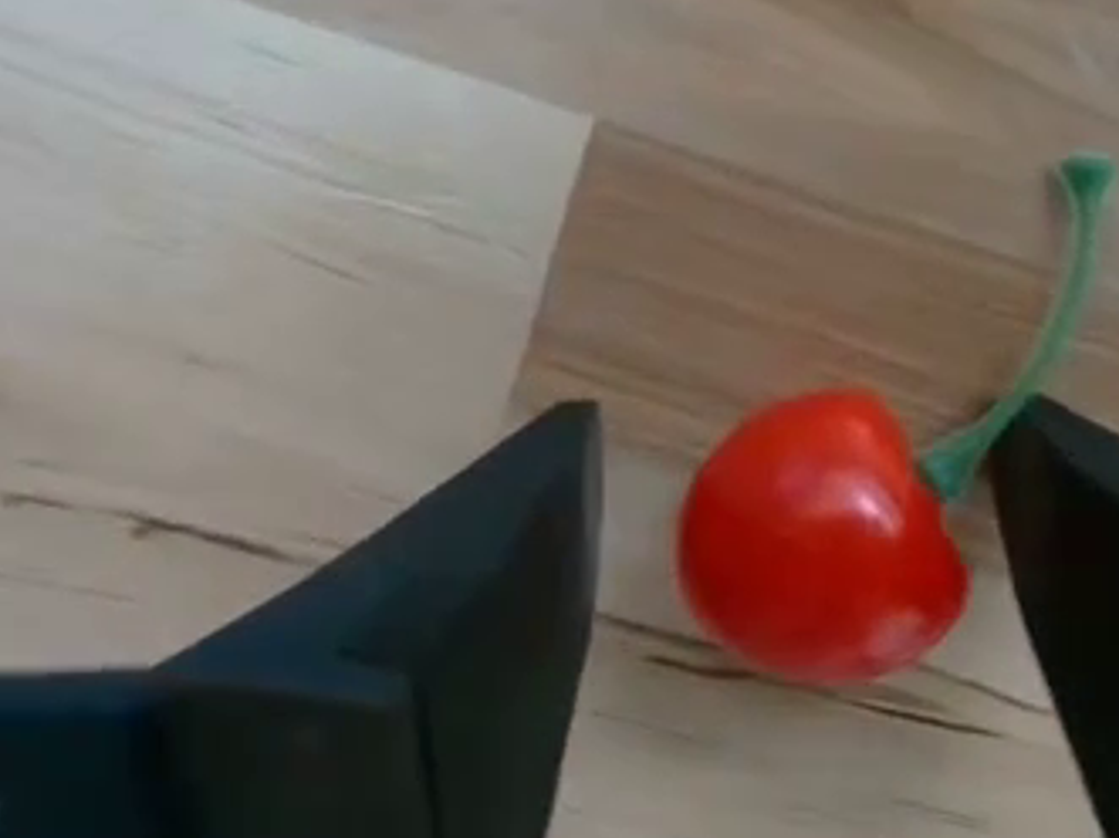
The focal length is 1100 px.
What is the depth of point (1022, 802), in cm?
11.6
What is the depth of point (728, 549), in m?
0.10
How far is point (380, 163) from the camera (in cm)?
10.5
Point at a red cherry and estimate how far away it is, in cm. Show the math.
Position in the image: (819, 569)
Endpoints: (750, 419), (874, 678)
Span in the image = √((874 - 750)² + (678 - 419)²) = 287 px
Real span ≈ 2.6 cm
Depth = focal length · real span / span in the image = 1100 · 2.6 / 287 = 10.0 cm
